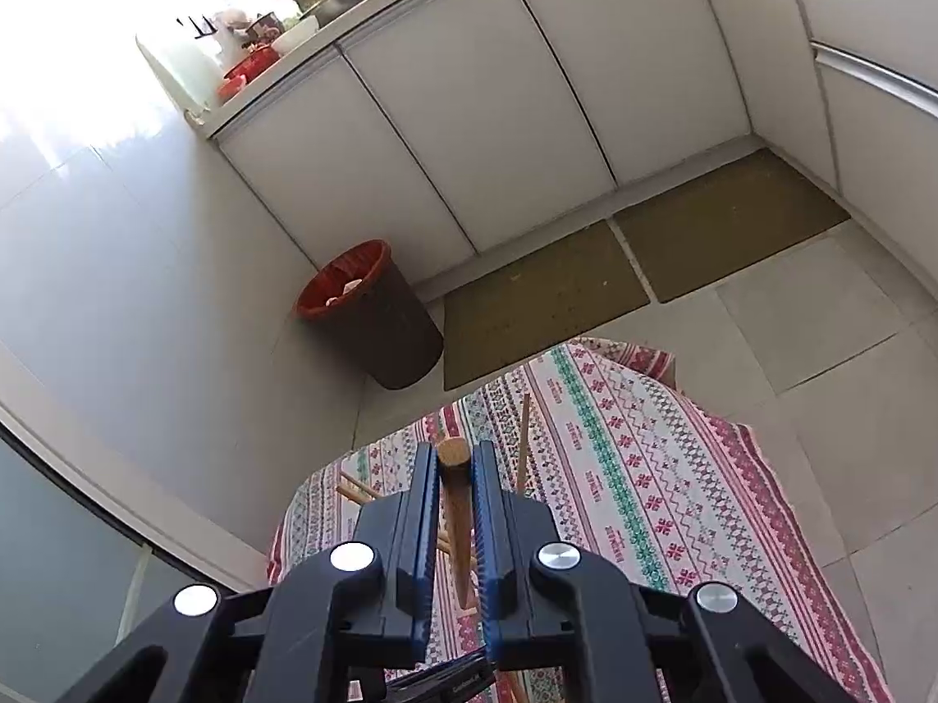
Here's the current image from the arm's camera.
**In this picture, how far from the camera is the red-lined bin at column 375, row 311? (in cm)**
The camera is separated from the red-lined bin at column 375, row 311 by 111.2 centimeters.

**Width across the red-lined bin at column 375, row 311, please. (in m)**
Edge to edge, the red-lined bin at column 375, row 311 spans 0.235 meters.

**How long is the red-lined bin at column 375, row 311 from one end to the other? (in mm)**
The maximum extent of the red-lined bin at column 375, row 311 is roughly 376 millimeters.

